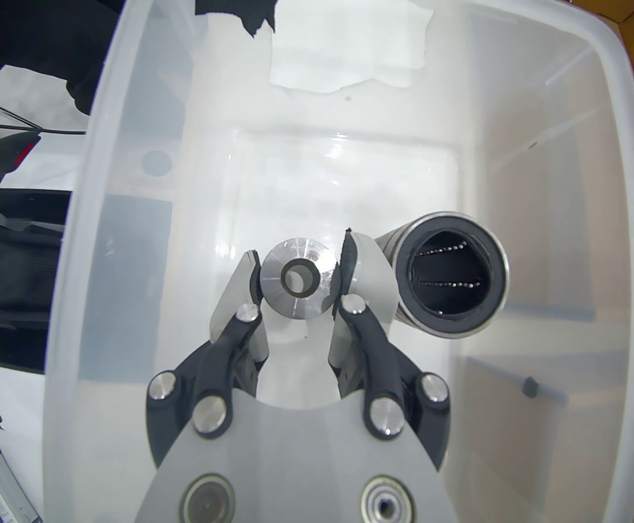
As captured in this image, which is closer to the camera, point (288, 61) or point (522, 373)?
point (522, 373)

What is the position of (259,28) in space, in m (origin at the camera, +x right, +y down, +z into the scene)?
(-0.022, -0.100, 0.100)

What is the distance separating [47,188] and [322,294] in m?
0.55

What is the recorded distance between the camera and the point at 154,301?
14.5 cm

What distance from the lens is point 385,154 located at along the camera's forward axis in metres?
0.17

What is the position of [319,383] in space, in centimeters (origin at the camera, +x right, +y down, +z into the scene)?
(0.6, 8.6, 15.4)

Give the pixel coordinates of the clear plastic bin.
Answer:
[74,239]

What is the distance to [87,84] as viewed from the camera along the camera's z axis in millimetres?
326

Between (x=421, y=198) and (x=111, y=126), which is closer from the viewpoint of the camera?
(x=111, y=126)

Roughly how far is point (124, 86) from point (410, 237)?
114 mm

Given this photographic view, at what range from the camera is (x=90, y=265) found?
0.215ft

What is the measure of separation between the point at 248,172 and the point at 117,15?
411 millimetres

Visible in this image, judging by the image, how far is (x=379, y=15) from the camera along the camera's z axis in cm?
17.9

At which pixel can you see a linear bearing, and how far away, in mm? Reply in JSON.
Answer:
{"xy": [451, 283], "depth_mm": 116}

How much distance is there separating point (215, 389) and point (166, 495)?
2.3cm

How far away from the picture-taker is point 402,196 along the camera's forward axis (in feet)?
0.55

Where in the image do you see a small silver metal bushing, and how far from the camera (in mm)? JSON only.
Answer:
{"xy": [276, 291], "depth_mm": 107}

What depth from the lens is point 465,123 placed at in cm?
14.9

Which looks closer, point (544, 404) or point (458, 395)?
point (544, 404)

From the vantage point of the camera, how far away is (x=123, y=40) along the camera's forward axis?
7.2cm
